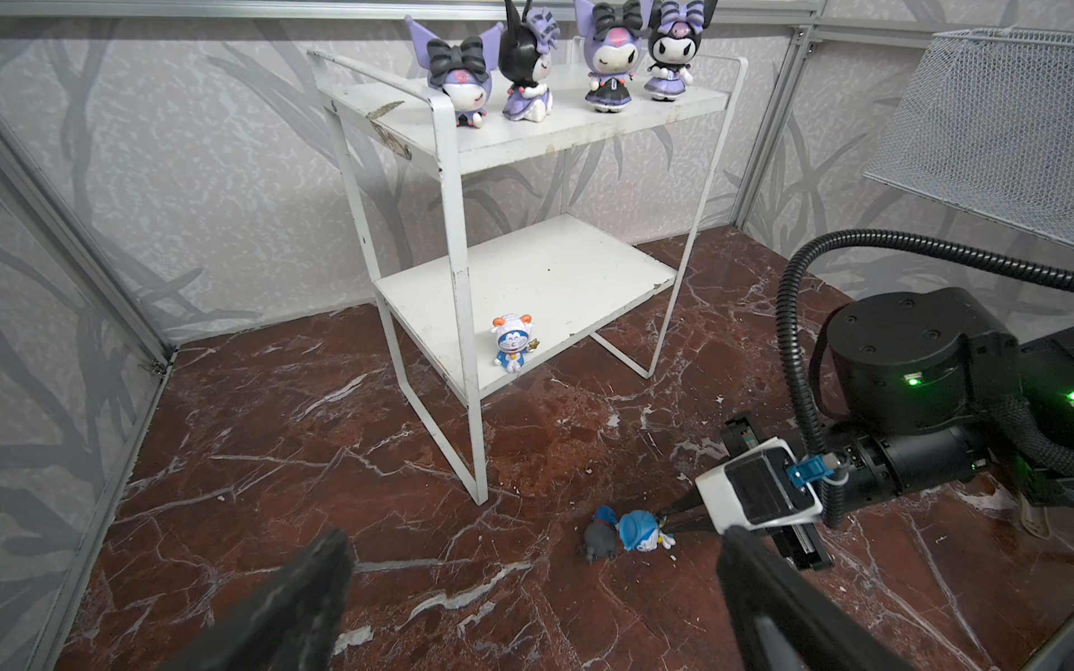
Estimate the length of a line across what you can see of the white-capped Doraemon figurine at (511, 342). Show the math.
True size ≈ 5.0 cm
Edge pixels: (511, 313), (511, 372)
Size in pixels = 372 − 313 = 59 px
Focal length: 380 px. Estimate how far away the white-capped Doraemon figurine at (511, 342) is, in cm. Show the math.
Distance from the camera = focal length × true size / size in pixels = 380 × 5.0 / 59 = 32.2 cm
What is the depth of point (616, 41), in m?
0.24
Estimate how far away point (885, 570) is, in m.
0.37
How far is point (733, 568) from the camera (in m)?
0.09
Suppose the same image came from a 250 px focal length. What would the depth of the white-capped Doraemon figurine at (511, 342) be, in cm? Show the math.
Distance from the camera = focal length × true size / size in pixels = 250 × 5.0 / 59 = 21.2 cm
